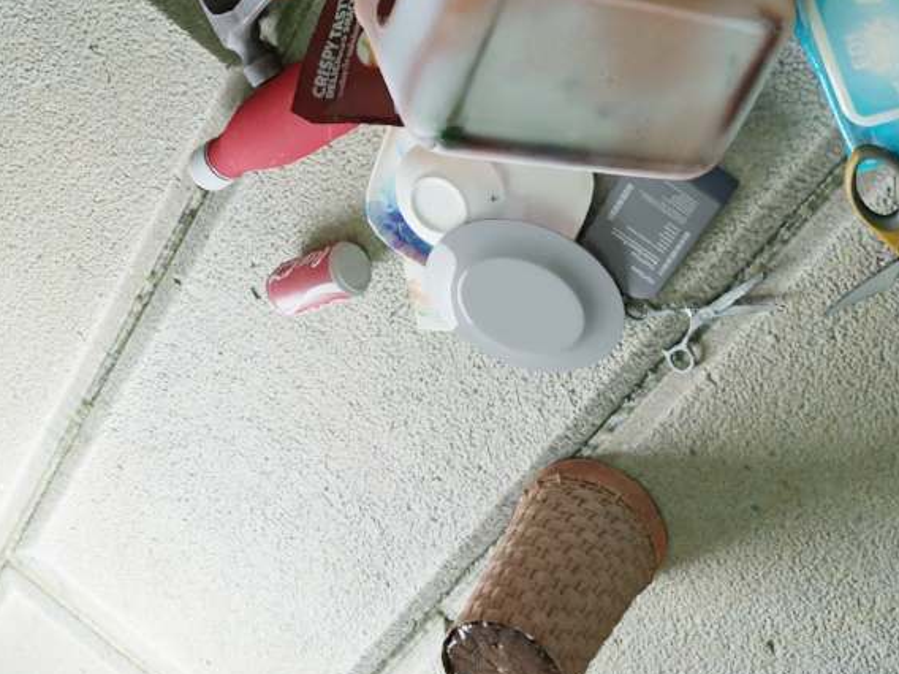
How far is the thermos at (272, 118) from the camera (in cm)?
127.9
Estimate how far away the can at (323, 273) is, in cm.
136.5
